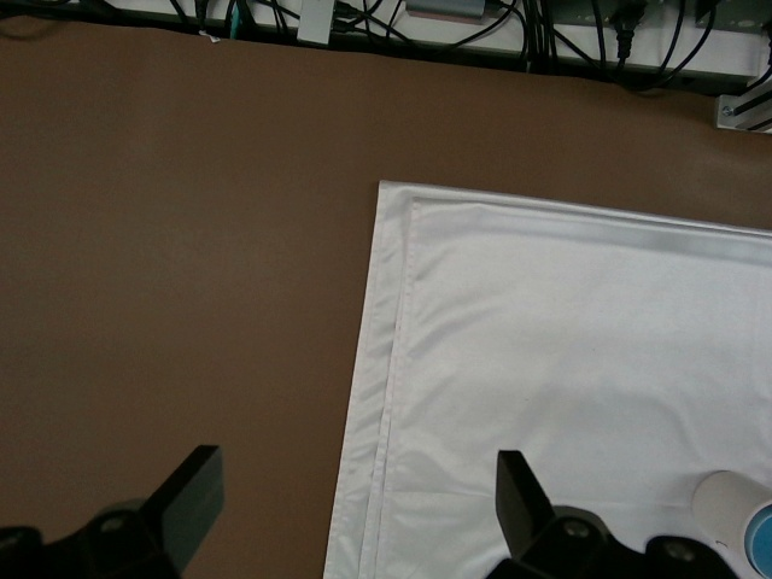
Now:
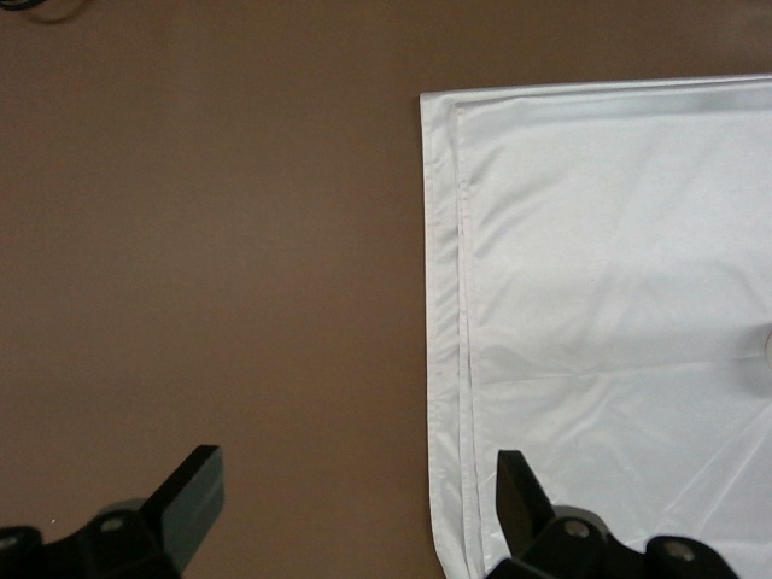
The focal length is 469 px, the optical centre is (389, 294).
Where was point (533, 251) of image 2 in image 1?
[470, 360]
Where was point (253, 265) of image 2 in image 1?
[176, 325]
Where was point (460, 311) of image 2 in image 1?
[384, 410]
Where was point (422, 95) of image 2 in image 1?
[382, 183]
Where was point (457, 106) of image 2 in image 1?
[414, 200]
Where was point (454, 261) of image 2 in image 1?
[386, 356]
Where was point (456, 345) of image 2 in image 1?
[374, 444]
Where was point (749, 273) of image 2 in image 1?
[684, 418]
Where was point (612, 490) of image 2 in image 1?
out of view
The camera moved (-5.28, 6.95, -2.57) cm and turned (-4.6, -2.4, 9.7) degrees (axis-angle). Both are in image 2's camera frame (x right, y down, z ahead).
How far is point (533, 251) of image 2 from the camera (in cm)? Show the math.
In image 1: (470, 360)
Lens distortion: small
Corrected for the turn = (470, 360) rotated by (4.6, 2.4, -9.7) degrees = (497, 306)
Disparity in y = 306 - 251 = 55 px
Pixels from centre = 306 - 294 = 12 px
Depth = (focal length * move down - pixels from centre * move ahead) / disparity = (469 * 6.95 - 12 * (-2.57)) / 55 = (3259.55 - (-30.84)) / 55 = 3290.39 / 55 = 59.8 cm
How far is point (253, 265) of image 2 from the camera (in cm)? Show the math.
In image 1: (176, 325)
Lens distortion: small
Corrected for the turn = (176, 325) rotated by (4.6, 2.4, -9.7) degrees = (205, 320)
Disparity in y = 320 - 265 = 55 px
Pixels from centre = 320 - 294 = 26 px
Depth = (focal length * move down - pixels from centre * move ahead) / disparity = (469 * 6.95 - 26 * (-2.57)) / 55 = (3259.55 - (-66.82)) / 55 = 3326.37 / 55 = 60.5 cm
